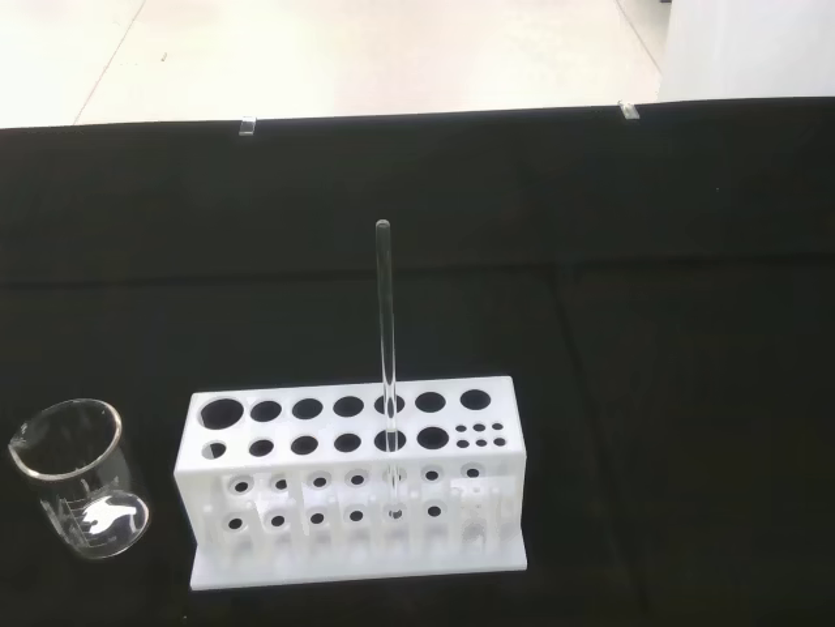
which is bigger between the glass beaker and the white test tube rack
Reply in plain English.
Probably the white test tube rack.

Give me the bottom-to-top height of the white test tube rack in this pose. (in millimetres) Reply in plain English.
It's 90 mm tall.

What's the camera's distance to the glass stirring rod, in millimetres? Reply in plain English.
Roughly 456 mm from the viewpoint.

